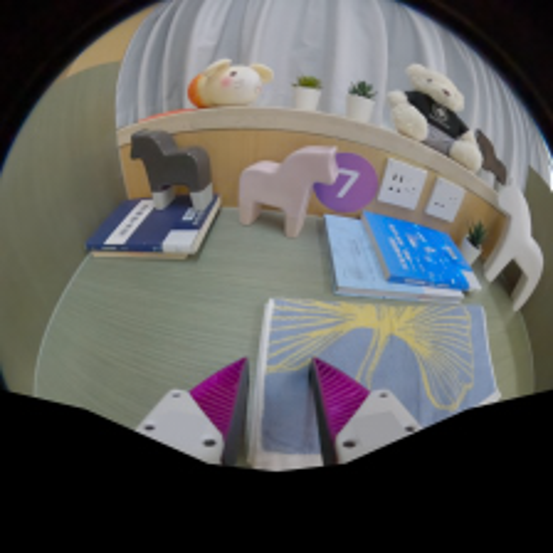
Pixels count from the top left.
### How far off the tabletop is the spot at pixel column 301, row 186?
9.2 centimetres

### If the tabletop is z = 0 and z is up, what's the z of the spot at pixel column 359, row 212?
2.5 centimetres

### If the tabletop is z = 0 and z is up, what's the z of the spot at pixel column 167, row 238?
3.1 centimetres

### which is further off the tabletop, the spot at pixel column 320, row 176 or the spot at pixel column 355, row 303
the spot at pixel column 320, row 176

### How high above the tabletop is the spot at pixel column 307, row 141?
14.3 centimetres

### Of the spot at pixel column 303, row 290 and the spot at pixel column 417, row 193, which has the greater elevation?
the spot at pixel column 417, row 193

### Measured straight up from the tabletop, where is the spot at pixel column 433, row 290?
1.8 centimetres

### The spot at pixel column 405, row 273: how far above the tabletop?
2.8 centimetres

